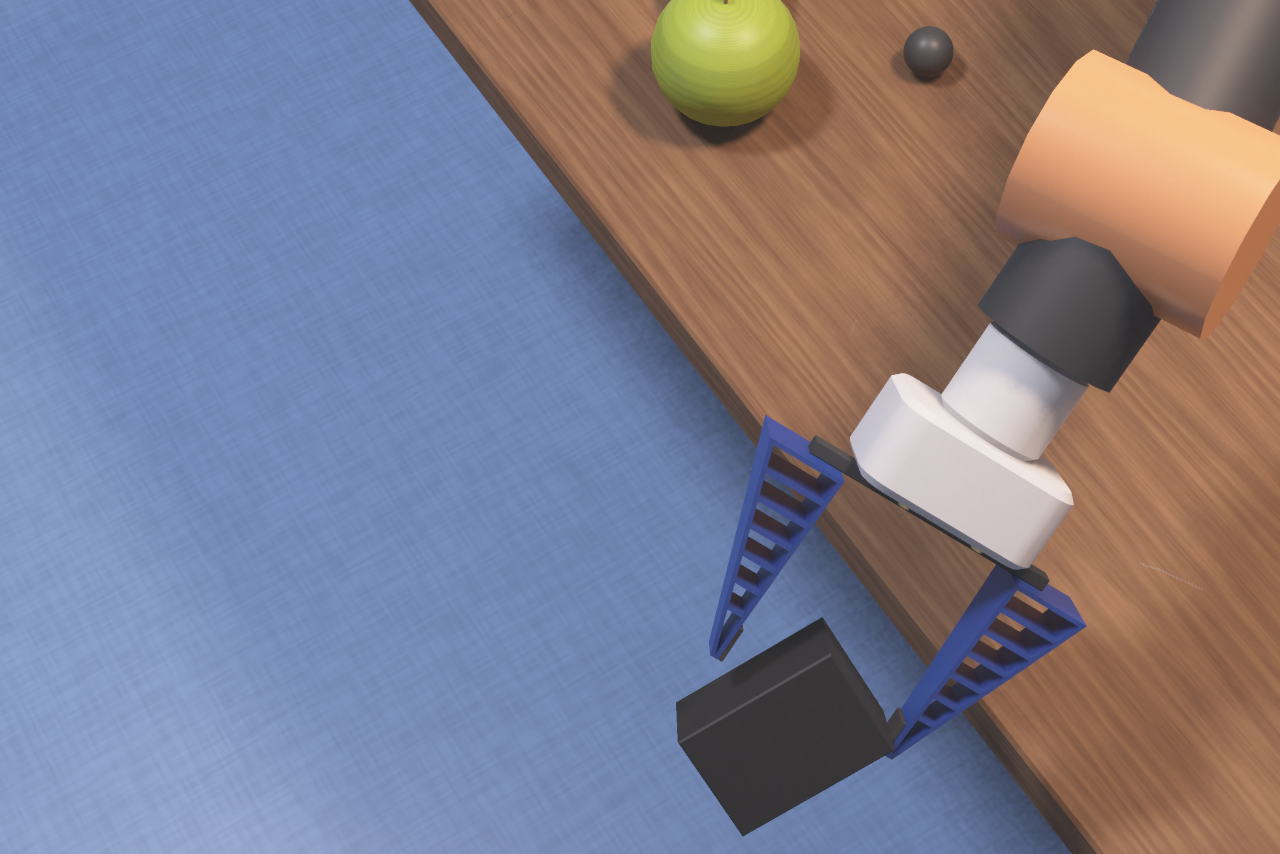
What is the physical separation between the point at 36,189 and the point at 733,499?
2.487 ft

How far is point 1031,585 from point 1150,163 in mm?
178

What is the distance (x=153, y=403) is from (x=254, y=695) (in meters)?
0.31

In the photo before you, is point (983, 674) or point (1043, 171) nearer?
point (1043, 171)

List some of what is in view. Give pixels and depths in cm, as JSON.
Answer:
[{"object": "box", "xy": [782, 727], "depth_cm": 78.7}]

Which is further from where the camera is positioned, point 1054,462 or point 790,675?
point 1054,462

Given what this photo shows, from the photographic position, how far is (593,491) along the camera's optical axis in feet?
5.63

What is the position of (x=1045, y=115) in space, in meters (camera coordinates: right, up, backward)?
(0.149, 0.115, -0.725)

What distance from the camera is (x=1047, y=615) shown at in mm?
807

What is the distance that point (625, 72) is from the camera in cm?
110.7

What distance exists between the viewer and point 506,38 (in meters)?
1.12

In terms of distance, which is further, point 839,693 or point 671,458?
point 671,458

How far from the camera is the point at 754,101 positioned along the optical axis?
104.2 centimetres

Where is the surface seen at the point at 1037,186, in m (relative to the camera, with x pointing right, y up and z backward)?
(0.147, 0.089, -0.728)

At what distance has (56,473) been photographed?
1743mm

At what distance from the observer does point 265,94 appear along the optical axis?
1.97 meters

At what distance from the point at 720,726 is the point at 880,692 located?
84.2 cm

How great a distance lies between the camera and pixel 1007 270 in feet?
2.47
